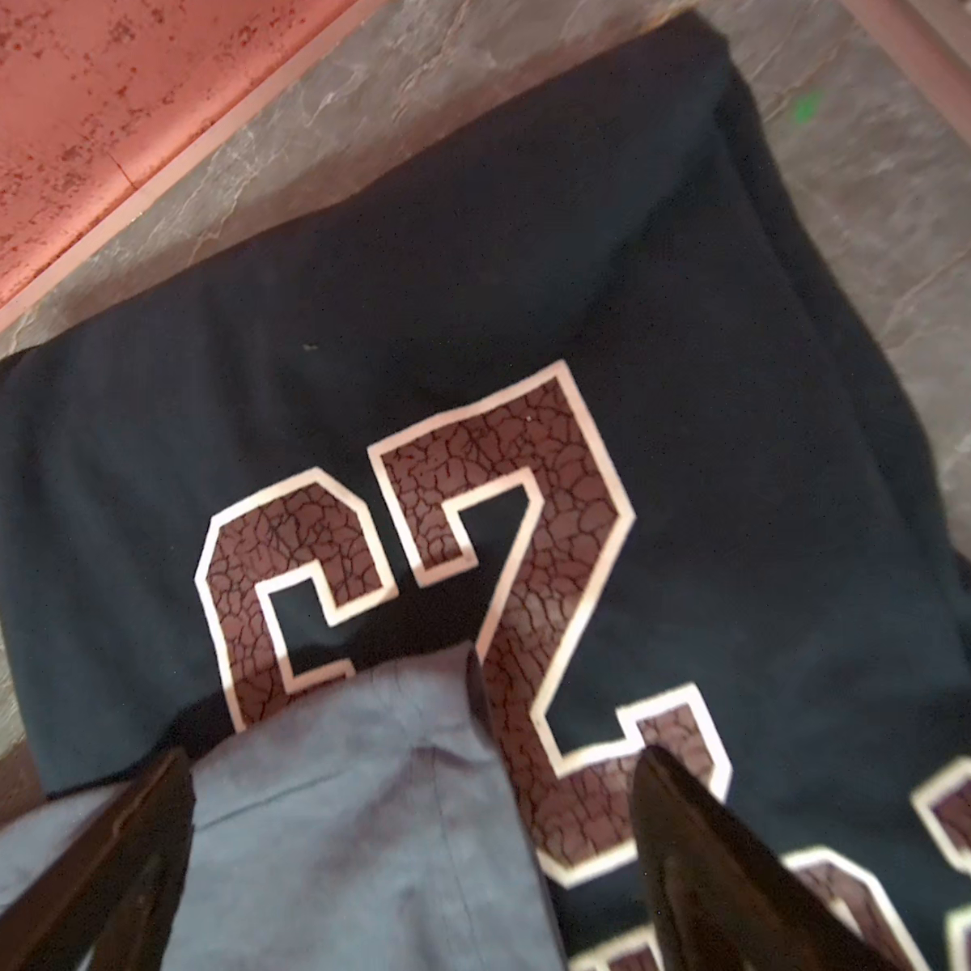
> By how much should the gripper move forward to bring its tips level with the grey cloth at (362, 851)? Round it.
2cm
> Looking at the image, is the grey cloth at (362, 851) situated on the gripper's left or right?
Left
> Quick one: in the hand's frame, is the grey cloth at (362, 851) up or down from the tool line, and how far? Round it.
5cm down
